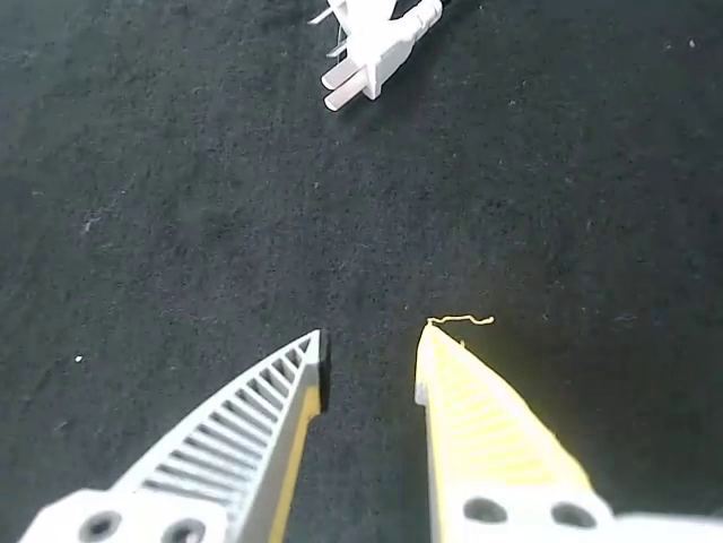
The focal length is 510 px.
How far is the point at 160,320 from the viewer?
0.18 metres

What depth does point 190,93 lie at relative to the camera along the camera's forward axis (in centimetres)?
20.4

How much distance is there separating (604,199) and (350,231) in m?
0.08

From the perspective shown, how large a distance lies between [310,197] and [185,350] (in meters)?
0.07

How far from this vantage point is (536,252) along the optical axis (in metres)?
0.16

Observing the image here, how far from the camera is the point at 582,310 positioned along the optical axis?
14.9 cm

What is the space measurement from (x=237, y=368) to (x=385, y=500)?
60 millimetres

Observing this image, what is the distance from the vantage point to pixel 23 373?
181mm

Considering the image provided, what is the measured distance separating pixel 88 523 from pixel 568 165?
155 mm

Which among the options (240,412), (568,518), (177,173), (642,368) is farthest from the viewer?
(177,173)

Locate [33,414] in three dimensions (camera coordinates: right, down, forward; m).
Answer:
(-0.108, 0.051, 0.176)

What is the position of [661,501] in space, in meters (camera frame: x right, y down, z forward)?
(0.080, 0.060, 0.131)

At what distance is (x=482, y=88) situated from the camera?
178 mm

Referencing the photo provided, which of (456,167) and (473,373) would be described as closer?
(473,373)

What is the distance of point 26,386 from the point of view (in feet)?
0.59

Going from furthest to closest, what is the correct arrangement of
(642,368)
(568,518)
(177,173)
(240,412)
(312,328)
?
(177,173), (312,328), (642,368), (240,412), (568,518)

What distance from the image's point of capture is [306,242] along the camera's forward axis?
0.17 metres

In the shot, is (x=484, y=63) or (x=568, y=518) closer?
(x=568, y=518)

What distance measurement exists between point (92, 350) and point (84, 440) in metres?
0.03

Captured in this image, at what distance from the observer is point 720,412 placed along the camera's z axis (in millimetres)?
135

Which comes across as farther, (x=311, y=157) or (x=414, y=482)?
(x=311, y=157)

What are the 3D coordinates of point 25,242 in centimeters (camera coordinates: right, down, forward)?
(-12.5, -0.9, 19.9)

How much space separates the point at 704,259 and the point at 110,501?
158 millimetres
